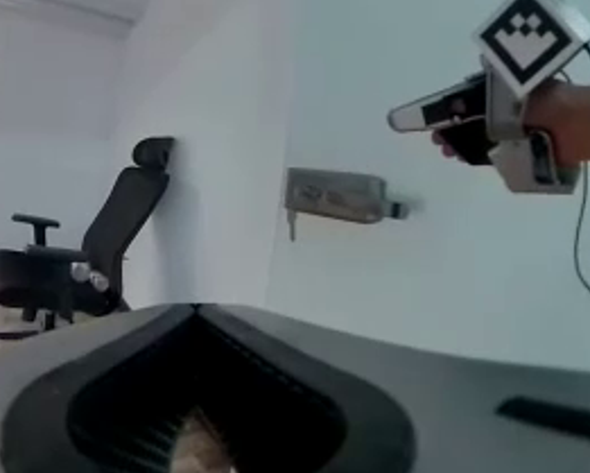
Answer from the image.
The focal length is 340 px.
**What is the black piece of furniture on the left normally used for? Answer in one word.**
Sitting

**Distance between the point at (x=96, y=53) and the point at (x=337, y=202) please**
My estimate is 2.64m.

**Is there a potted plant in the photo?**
No, there isn't.

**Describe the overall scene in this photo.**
The view is of a plain room with pale walls and a black office chair on the left. A hand at the upper right holds a gripper-like device with a black-and-white square marker on it, and a grey object is near the middle of the pale surface. Dark and grey parts of the camera's own device fill the bottom of the view.

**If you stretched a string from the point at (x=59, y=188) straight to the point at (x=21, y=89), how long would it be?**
Roughly 0.87m.

